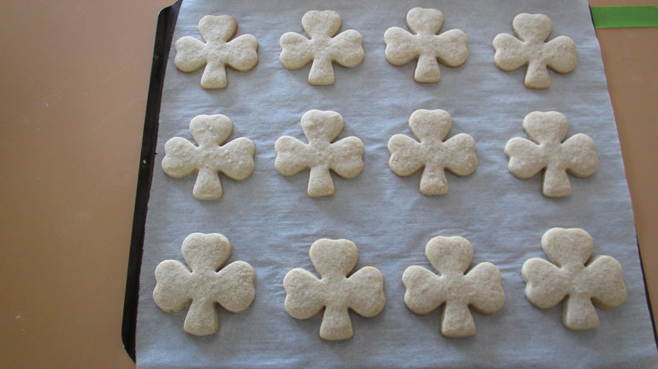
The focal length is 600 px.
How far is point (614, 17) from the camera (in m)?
0.520
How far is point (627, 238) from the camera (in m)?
0.441
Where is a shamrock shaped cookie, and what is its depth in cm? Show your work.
Position in the image: (203, 283)
Opposite edges: (157, 304), (247, 263)
Apparent size = √((247 − 157)² + (304 − 263)²) = 99 px
True size ≈ 7.0 cm
Depth = focal length × true size / apparent size = 600 × 7.0 / 99 = 42.4 cm
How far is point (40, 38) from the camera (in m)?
0.528
